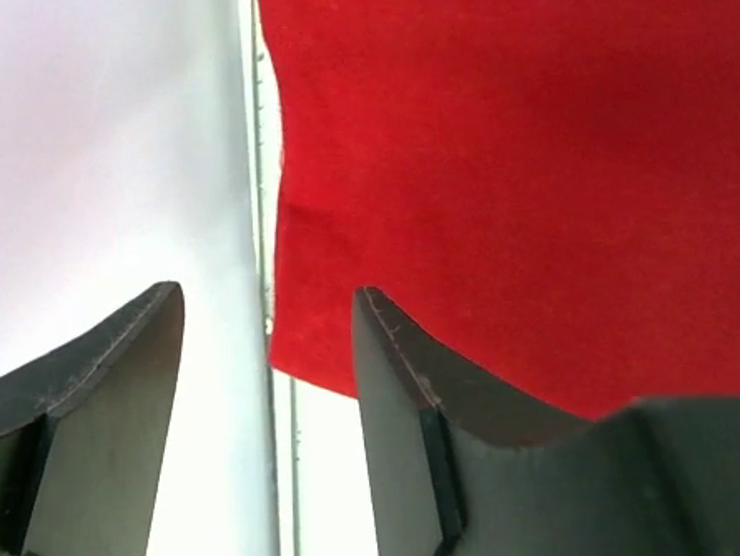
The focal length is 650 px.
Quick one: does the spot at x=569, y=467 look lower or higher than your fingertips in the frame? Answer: lower
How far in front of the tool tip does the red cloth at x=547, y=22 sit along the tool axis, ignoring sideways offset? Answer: 0.089 metres
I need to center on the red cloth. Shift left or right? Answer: right
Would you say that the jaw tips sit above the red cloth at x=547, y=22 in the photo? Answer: no
